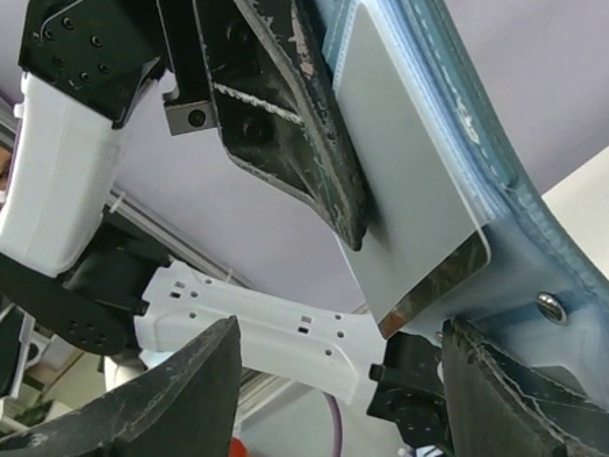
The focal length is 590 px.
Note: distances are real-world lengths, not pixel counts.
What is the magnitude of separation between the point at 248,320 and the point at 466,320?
13.60 inches

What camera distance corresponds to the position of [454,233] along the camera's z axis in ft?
0.35

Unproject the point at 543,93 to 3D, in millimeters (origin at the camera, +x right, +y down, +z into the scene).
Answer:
(270, -153, 654)

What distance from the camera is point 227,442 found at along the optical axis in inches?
4.94

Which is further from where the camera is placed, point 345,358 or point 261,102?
point 345,358

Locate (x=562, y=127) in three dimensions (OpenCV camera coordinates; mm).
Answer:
(303, -119, 675)

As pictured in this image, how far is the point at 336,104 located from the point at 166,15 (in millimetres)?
80

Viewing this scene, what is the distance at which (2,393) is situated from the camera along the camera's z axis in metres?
0.57

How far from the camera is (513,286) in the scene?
10.7 cm

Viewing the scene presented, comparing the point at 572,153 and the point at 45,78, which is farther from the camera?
the point at 572,153

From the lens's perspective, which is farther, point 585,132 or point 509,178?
point 585,132

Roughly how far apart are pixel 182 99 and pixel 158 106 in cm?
52.7

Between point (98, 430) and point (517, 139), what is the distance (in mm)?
686

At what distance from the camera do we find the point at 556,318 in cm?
10.3

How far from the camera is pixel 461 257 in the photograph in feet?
0.35

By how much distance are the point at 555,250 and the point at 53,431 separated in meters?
0.08

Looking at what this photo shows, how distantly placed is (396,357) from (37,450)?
1.319ft

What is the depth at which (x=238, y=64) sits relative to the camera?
181 millimetres

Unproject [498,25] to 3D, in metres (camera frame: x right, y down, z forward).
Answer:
(0.205, -0.214, 0.618)

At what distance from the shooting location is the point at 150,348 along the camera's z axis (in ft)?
1.54

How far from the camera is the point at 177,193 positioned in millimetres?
770

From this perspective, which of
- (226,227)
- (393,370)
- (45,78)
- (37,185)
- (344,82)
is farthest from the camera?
(226,227)

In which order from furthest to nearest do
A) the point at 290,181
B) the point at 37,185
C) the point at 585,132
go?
the point at 585,132 → the point at 37,185 → the point at 290,181
